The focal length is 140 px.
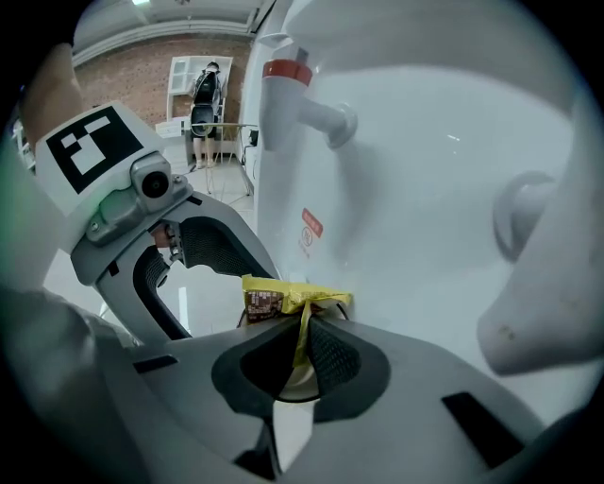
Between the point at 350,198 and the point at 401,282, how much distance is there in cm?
6.2

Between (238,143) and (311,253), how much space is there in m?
3.170

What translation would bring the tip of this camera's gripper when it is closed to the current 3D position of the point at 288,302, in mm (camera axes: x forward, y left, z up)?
(4, 7, 5)

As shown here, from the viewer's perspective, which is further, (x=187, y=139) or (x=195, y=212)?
(x=187, y=139)

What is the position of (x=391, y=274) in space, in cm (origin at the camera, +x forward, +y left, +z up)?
(7.4, -5.0, -1.8)

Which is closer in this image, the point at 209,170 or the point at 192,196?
the point at 192,196

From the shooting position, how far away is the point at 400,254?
0.223ft

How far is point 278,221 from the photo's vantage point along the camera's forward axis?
19.4 cm

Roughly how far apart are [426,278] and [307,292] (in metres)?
0.084

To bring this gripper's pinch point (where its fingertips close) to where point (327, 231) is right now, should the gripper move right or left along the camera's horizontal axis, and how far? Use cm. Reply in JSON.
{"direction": "right", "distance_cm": 2.7}

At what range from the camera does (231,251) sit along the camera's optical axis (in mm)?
126

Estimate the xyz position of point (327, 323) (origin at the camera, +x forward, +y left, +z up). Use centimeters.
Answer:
(9.1, -1.6, -5.6)

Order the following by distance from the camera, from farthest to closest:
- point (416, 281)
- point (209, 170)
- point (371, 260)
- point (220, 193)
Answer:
point (209, 170) → point (220, 193) → point (371, 260) → point (416, 281)

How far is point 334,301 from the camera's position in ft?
0.366

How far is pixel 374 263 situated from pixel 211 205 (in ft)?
0.447

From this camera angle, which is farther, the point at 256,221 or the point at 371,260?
the point at 256,221

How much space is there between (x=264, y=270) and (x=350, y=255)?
0.075 meters

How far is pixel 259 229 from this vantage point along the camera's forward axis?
200 millimetres

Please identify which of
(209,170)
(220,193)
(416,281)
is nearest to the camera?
(416,281)

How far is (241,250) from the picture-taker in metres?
0.119

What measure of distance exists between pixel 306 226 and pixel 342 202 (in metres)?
0.056

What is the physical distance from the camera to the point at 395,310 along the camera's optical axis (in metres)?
0.072

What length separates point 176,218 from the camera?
0.291 feet

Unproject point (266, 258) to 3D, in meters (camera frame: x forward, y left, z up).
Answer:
(0.131, 0.036, -0.015)

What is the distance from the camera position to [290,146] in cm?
14.5

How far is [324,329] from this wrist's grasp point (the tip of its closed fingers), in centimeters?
3.0

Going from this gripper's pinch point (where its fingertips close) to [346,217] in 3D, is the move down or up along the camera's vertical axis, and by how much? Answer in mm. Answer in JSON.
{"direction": "up", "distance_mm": 71}
